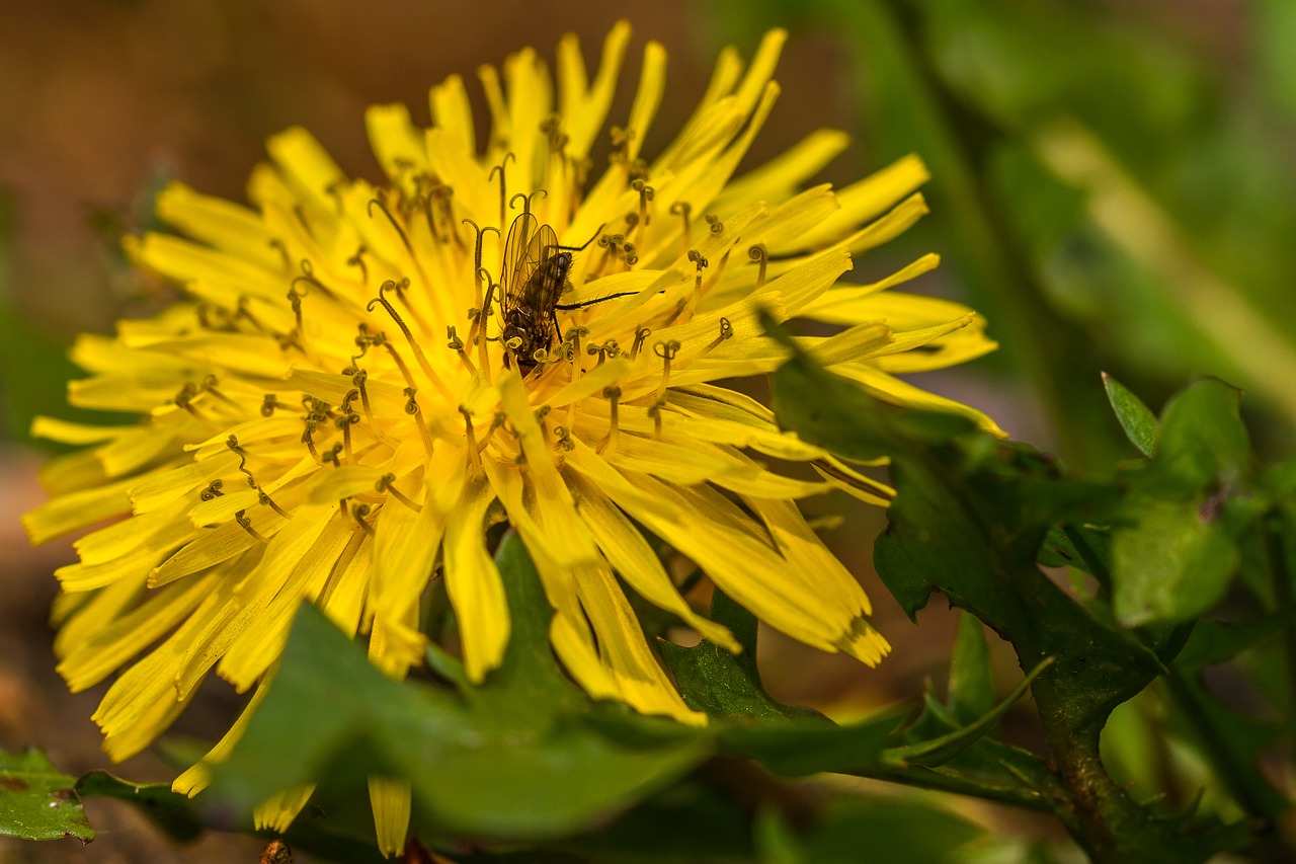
how long the yellow dandelion blossom in real life
Roughly is fine.
Answer:
4 cm
